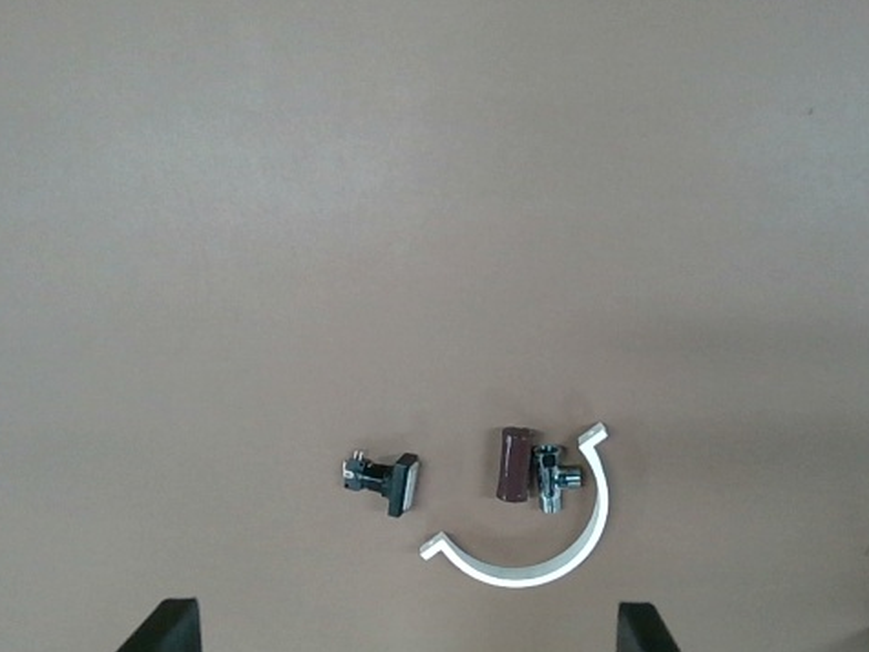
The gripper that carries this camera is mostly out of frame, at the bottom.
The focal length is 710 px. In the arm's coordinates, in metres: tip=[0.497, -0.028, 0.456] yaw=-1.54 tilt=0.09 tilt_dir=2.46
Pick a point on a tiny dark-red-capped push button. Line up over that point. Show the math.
Tiny dark-red-capped push button: at (515, 466)
Going straight down, the gripper lands at: (473, 363)
Error right in the image ≈ 0.035 m
Error up in the image ≈ -0.087 m
Image right, in the arm's axes = (cos(yaw), sin(yaw)) = (cos(-1.54), sin(-1.54)) = (0.031, -1.000)
Image up, in the arm's axes = (-sin(yaw), cos(yaw)) = (1.000, 0.031)
Move = error right × image right + error up × image up = 0.035 × (0.031, -1.000) + (-0.087) × (1.000, 0.031) = (-0.086, -0.038) m
Goal = tip + move = (0.497, -0.028) + (-0.086, -0.038) = (0.411, -0.066) m
Distance to move = √((-0.086)² + (-0.038)²) = 0.094 m
Lined up already (within 0.02 m)? 0.094 ≥ 0.02, so no
